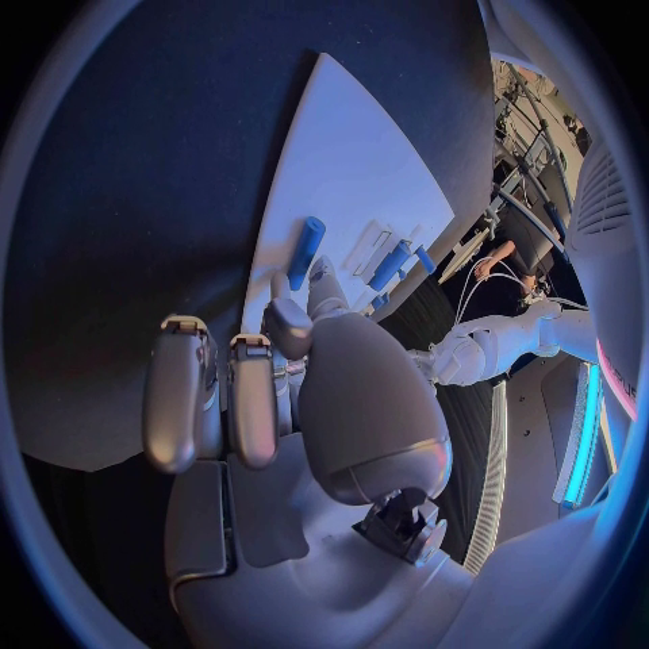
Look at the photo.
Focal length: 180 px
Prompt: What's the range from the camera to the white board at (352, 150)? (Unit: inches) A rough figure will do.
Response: 4 in

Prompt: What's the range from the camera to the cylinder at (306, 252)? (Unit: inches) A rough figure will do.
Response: 5 in

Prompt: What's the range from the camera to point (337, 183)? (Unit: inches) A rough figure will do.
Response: 4 in

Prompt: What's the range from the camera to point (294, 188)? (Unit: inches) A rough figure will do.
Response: 4 in

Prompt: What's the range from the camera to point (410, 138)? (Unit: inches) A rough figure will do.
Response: 4 in

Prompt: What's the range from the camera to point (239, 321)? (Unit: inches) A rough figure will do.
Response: 6 in

